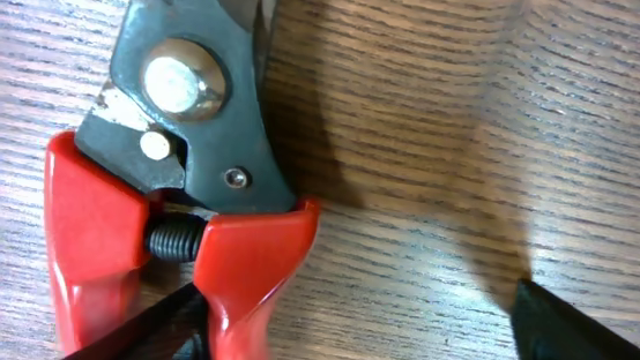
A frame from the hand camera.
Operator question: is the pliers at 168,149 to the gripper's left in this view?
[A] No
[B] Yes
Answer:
B
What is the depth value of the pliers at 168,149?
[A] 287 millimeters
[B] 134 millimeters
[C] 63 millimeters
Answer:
C
